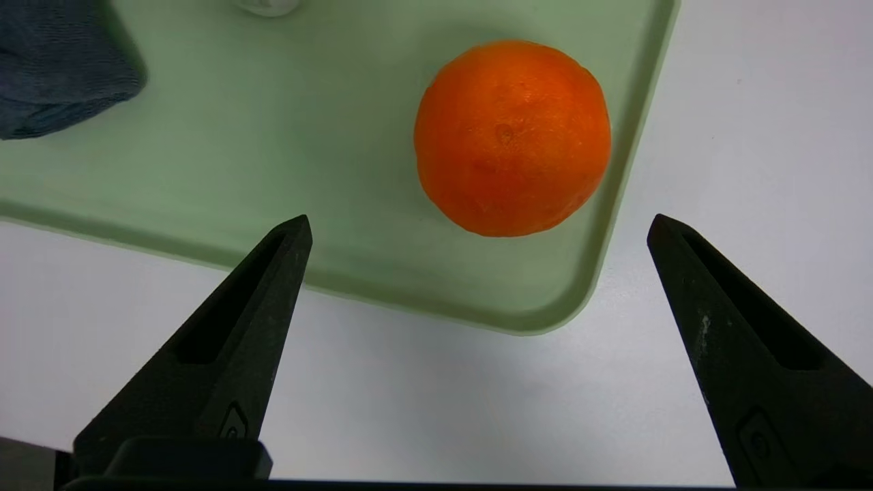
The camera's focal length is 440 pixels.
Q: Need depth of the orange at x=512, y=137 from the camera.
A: About 5.5 inches
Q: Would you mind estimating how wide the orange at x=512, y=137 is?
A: About 2.7 inches
